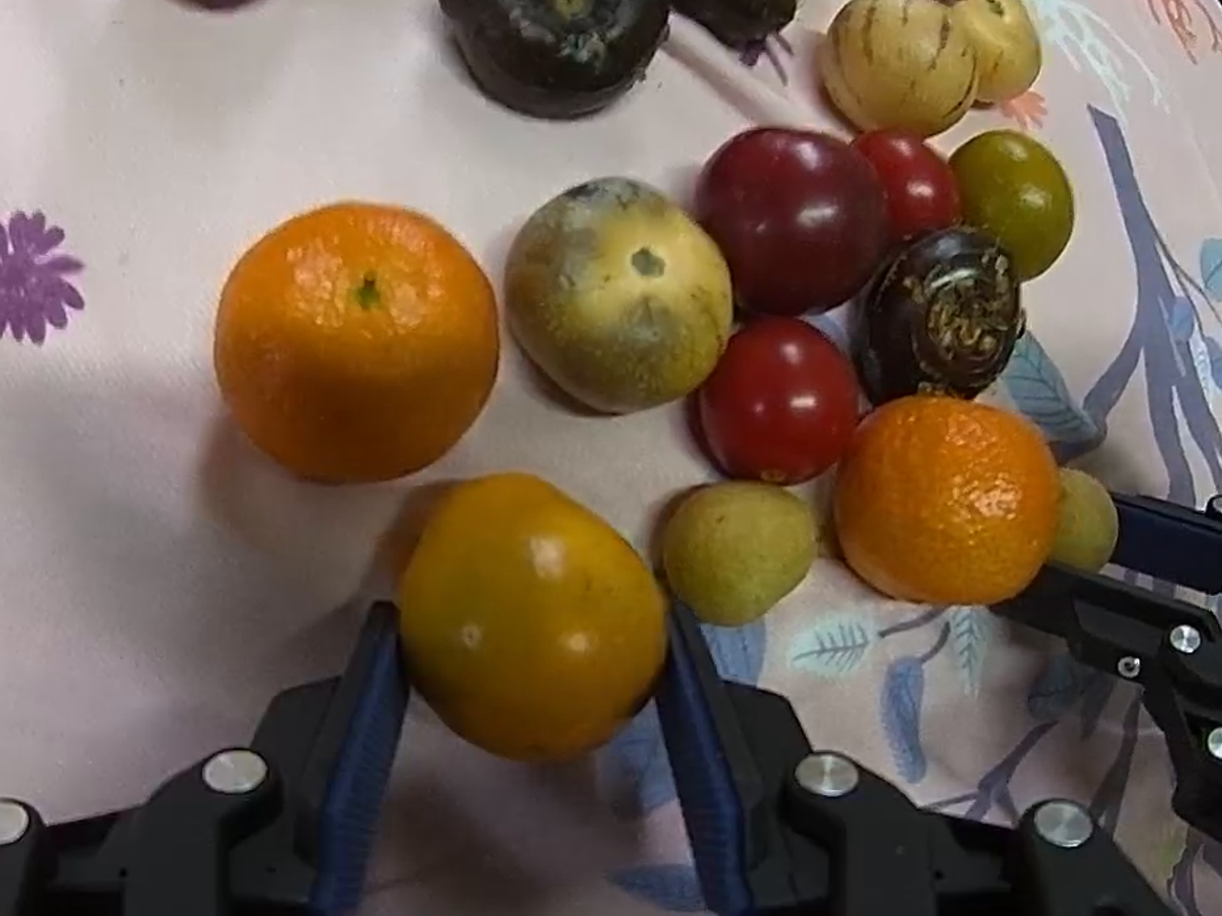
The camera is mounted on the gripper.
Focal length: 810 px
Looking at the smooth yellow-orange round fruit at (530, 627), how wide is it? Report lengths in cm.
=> 3.8 cm.
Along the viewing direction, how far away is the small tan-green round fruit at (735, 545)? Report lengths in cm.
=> 13.3 cm.
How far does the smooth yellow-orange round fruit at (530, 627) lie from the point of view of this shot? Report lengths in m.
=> 0.101 m.
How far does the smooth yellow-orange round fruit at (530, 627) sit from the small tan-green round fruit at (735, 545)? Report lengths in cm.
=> 4.7 cm.
